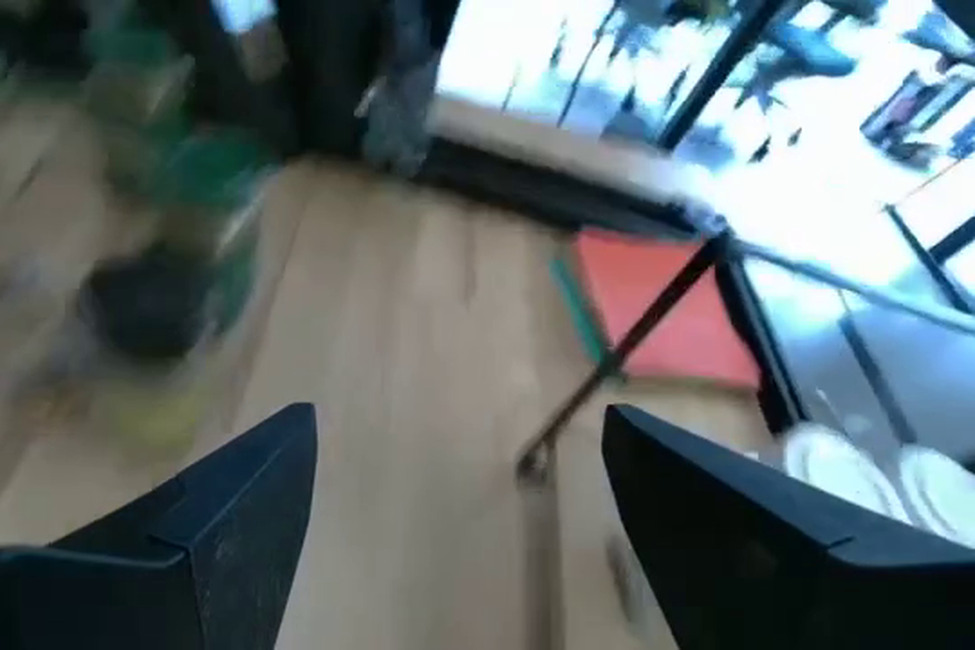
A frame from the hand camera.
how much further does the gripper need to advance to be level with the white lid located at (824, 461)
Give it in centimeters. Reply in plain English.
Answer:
Counting only the direction the gripper points, the white lid located at (824, 461) is ahead of the jaw tips by 6.8 cm.
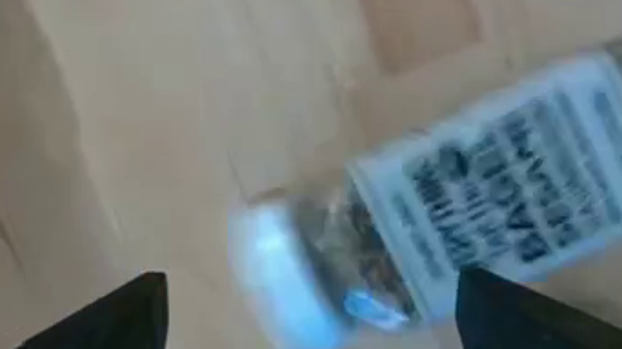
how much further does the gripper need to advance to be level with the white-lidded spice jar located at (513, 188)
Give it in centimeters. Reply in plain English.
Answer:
Counting only the direction the gripper points, the white-lidded spice jar located at (513, 188) is ahead of the jaw tips by 2.5 cm.
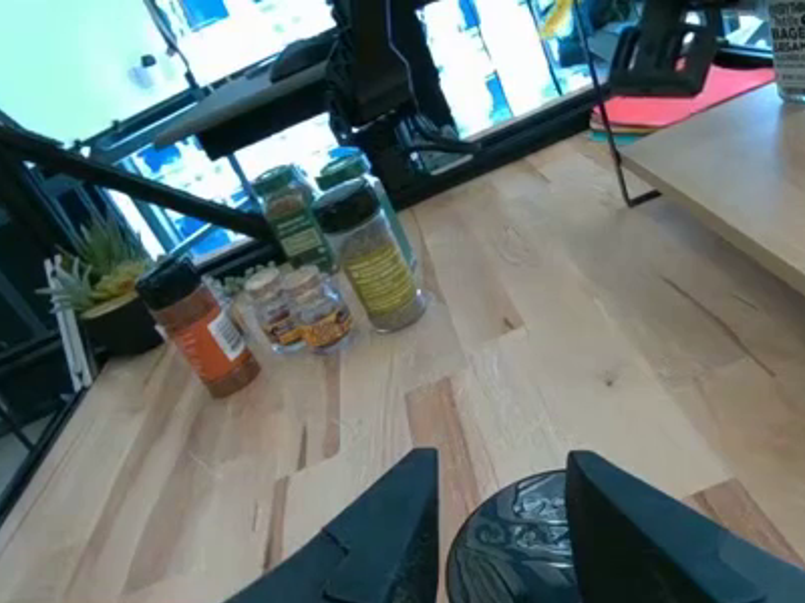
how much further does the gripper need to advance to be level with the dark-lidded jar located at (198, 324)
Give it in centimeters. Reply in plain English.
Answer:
Counting only the direction the gripper points, the dark-lidded jar located at (198, 324) is ahead of the jaw tips by 35.7 cm.
